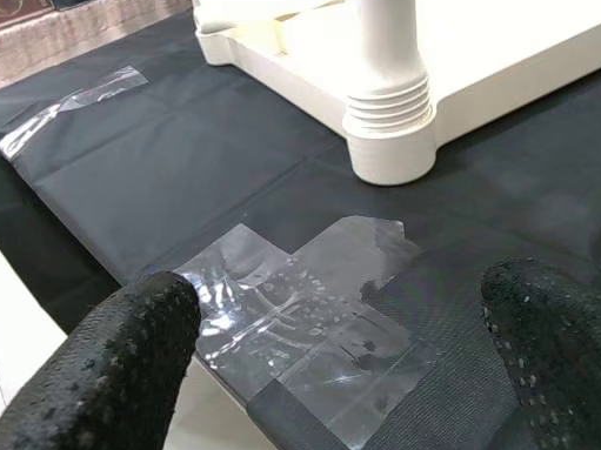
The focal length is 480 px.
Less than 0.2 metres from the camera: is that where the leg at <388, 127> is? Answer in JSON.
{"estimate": false}
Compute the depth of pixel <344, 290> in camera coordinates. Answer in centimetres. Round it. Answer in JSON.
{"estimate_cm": 23}
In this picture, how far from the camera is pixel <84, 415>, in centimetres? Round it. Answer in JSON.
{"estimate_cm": 6}
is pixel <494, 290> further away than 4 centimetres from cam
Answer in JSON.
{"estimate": true}
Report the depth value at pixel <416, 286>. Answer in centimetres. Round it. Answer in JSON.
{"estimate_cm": 23}
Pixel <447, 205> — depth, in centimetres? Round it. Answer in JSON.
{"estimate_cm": 27}
